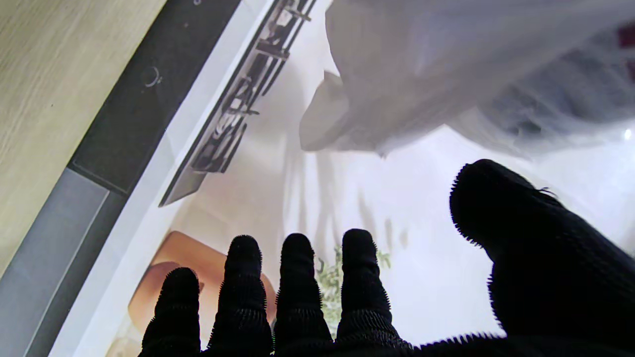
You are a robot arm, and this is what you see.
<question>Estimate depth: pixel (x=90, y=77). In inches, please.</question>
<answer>approximately 9.6 in</answer>
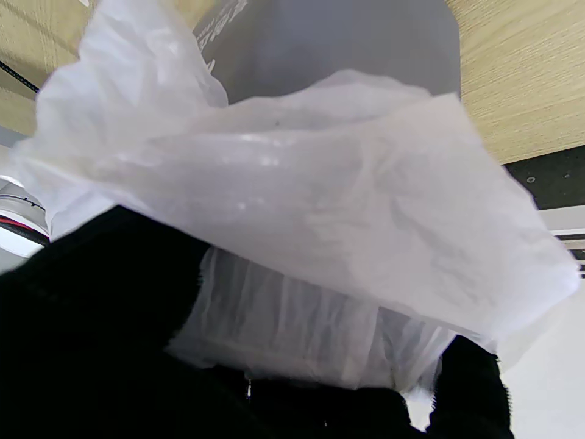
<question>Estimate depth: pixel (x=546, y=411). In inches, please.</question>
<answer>approximately 12.1 in</answer>
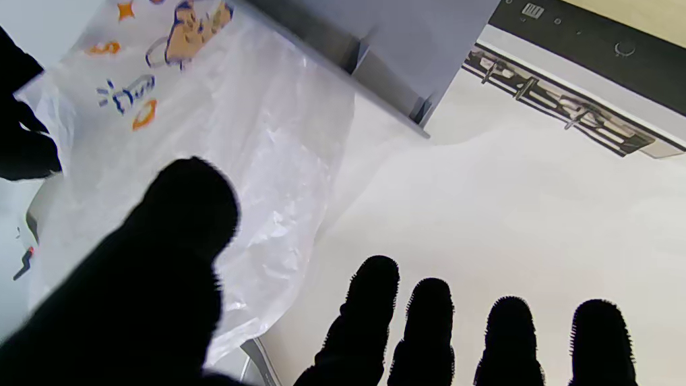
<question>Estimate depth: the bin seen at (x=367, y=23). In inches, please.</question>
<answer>approximately 7.7 in</answer>
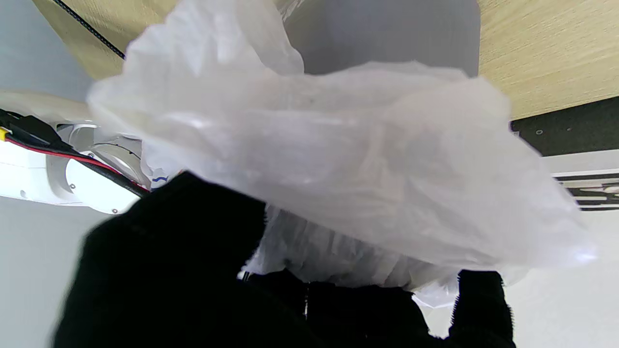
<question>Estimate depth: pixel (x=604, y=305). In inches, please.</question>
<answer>approximately 10.2 in</answer>
